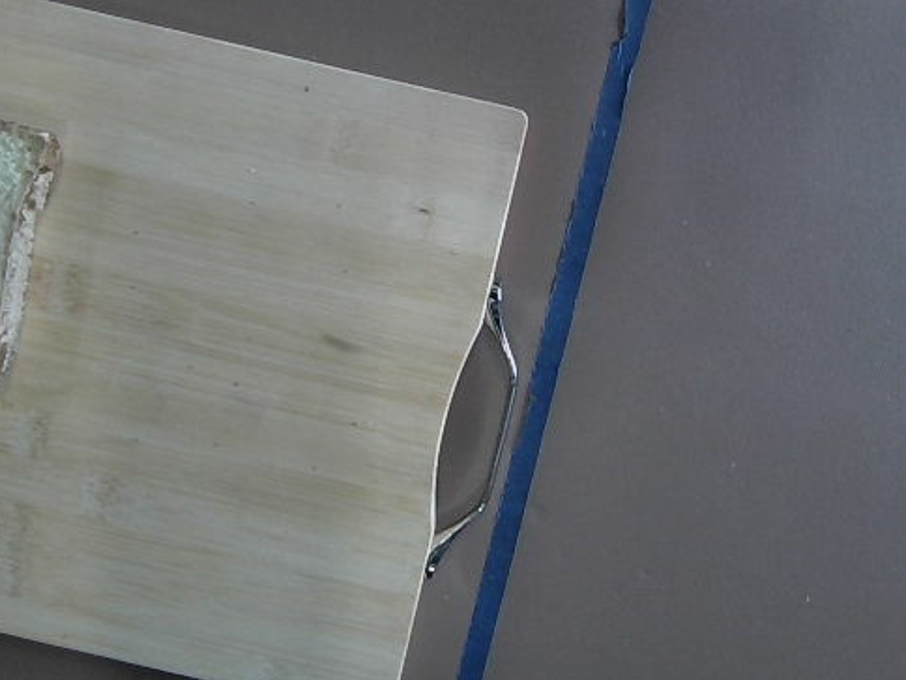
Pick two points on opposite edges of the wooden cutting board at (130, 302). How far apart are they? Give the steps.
Actual span: about 24.5 cm
Edge pixels: (52, 644), (192, 36)
Span in pixels = sqrt((192 - 52)^2 + (644 - 36)^2) = 624 px
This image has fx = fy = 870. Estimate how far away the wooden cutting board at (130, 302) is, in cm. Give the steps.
Depth = focal length * actual span / span in pixels = 870 * 24.5 / 624 = 34.2 cm
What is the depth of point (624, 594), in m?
0.347
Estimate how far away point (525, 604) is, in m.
0.348
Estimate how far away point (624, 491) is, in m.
0.343
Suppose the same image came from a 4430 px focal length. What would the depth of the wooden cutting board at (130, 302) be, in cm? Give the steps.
Depth = focal length * actual span / span in pixels = 4430 * 24.5 / 624 = 173.9 cm
